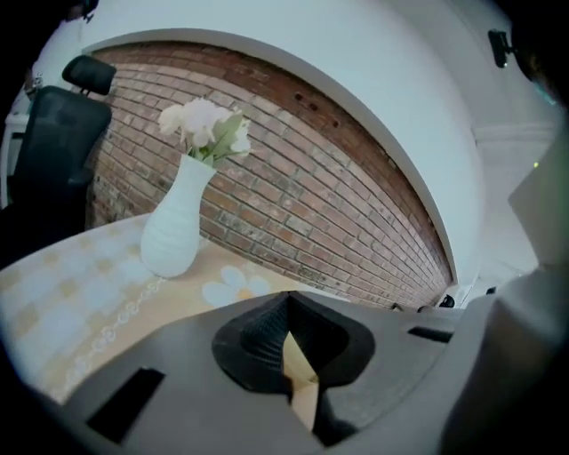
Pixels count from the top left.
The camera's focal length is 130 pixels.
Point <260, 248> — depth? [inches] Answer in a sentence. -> I'd estimate 22.7 inches.
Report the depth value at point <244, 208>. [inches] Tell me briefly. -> Depth: 20.6 inches.
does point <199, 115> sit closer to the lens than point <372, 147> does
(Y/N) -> Y.
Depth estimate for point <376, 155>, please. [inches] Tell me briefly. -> Roughly 21.8 inches.
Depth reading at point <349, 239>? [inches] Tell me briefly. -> Around 25.3 inches.
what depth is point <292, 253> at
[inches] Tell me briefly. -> Close to 23.9 inches.
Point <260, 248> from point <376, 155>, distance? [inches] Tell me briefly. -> Close to 28.7 inches.
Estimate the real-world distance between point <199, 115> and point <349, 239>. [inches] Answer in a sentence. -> The distance is about 27.9 inches.
